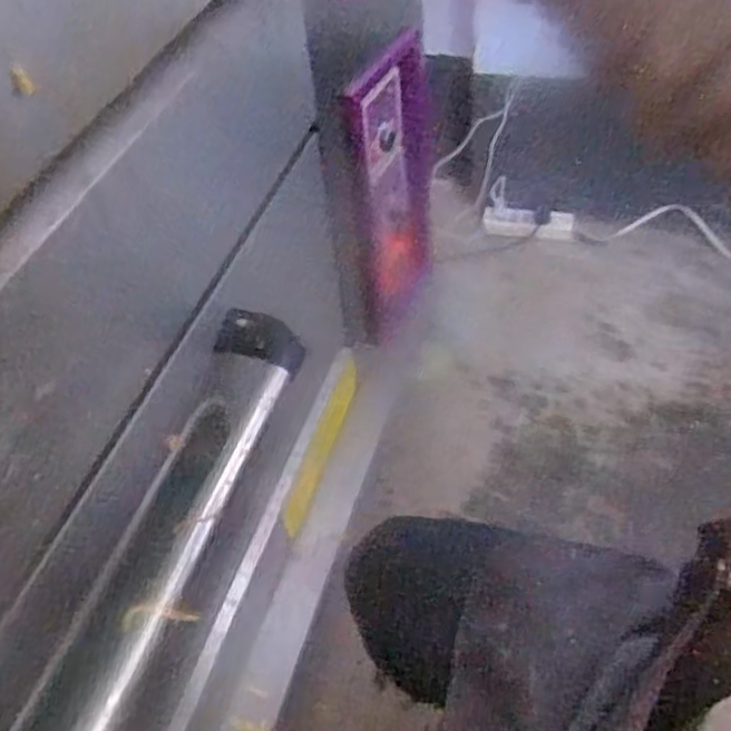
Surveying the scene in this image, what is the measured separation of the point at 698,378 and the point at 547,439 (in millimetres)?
302

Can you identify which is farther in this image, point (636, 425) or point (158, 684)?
point (636, 425)

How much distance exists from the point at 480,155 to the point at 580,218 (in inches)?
9.57

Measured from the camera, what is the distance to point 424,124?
1504 mm

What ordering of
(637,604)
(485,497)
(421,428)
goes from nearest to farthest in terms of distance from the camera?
(637,604), (485,497), (421,428)

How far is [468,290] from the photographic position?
1492 millimetres

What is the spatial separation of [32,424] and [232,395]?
0.235 meters

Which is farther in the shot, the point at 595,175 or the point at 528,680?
the point at 595,175

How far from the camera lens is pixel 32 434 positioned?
0.446 m

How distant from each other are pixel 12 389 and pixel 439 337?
3.488 ft

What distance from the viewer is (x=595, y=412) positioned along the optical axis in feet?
4.284

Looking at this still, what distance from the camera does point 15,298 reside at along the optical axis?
1.343 ft

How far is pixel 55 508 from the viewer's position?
1.547ft

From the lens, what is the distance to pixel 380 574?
2.728 ft

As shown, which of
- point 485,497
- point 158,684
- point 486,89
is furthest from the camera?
point 486,89

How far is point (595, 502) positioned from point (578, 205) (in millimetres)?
672

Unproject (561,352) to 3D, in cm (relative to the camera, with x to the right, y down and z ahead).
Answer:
(35.8, -2.3, 140.7)

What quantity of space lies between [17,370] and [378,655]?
544 millimetres

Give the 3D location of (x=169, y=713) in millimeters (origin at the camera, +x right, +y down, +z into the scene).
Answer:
(-196, 350, 771)

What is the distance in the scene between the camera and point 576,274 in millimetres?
1506

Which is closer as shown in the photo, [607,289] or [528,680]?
[528,680]

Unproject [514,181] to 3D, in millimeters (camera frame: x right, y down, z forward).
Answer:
(297, -368, 1533)

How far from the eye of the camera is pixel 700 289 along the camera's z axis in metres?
1.452
